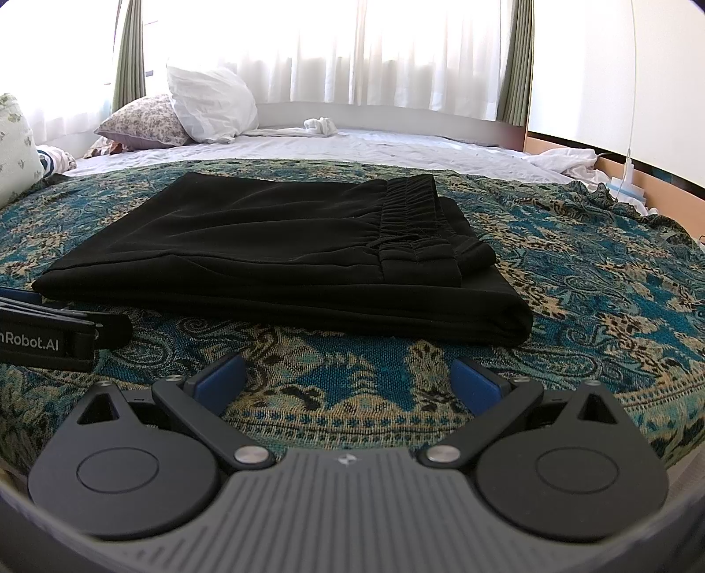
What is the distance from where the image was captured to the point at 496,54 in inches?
54.82

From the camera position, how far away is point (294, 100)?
5.139 ft

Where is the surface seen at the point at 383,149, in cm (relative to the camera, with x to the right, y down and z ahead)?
(10.3, -38.1, 90.9)

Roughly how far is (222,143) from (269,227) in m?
0.985

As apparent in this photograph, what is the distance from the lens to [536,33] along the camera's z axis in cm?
114.5

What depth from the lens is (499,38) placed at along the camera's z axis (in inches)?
52.66

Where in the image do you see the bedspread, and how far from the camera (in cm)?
[594,273], 25.1 cm

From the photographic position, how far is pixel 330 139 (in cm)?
117.4

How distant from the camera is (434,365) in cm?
15.0

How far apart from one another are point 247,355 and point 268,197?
0.210m

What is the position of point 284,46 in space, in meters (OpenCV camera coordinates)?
(-0.344, -1.254, 1.425)

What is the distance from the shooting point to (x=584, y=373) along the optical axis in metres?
0.138

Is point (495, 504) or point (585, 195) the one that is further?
point (585, 195)

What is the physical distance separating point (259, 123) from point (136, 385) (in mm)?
1783

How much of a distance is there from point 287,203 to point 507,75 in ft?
6.028

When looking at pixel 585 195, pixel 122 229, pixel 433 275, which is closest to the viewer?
pixel 433 275

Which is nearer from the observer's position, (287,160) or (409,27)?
(287,160)

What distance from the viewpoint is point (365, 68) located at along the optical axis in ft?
4.866
